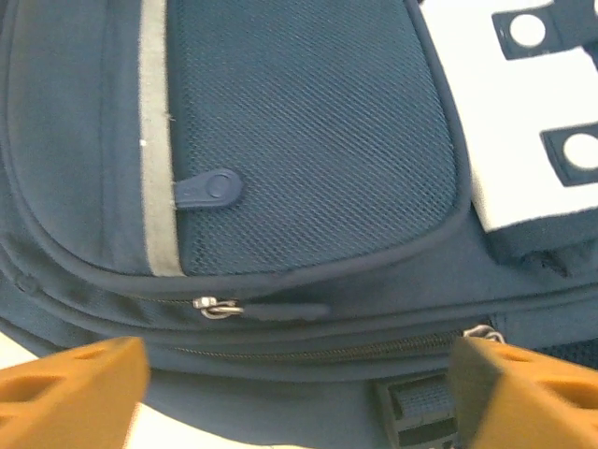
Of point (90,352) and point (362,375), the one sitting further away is point (362,375).
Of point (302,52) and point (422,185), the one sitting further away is point (302,52).
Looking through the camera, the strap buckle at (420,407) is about 14.2 cm away.
